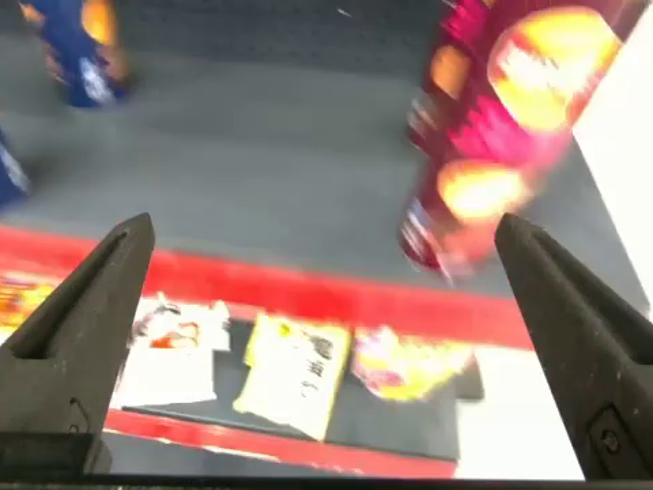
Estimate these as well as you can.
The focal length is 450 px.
Work out how far the maroon can at <494, 136> is from the camera's viewpoint. Use inches. Round it. About 9 in from the camera.
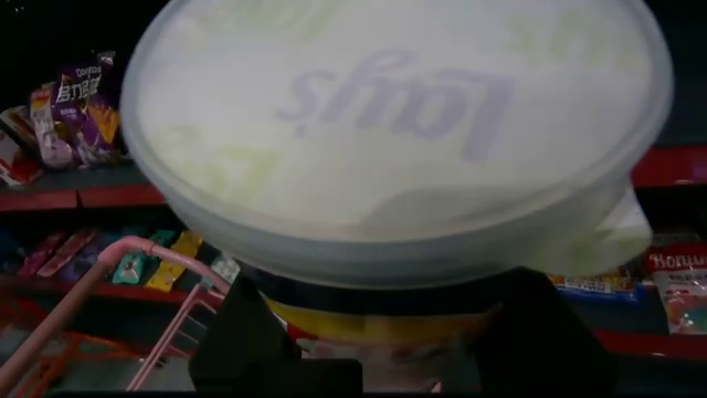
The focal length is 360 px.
Work out how far the spot at <52, 156> is from the camera's viewpoint. Use inches. Round it. About 32 in from the camera.
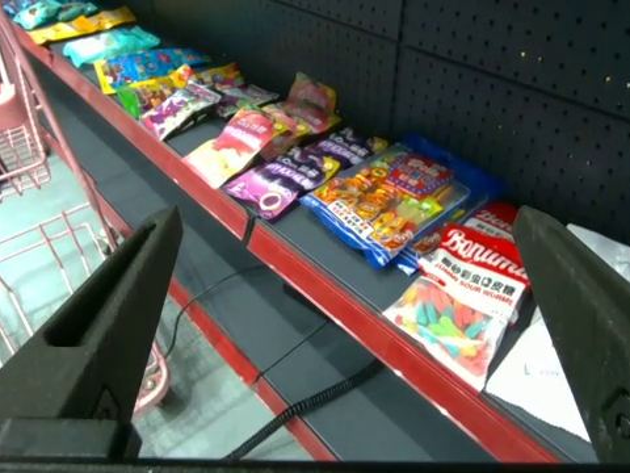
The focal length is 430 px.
Work out how far the candy bags at <399, 191> is from the camera's viewpoint. Use inches. Round it. About 24 in from the camera.
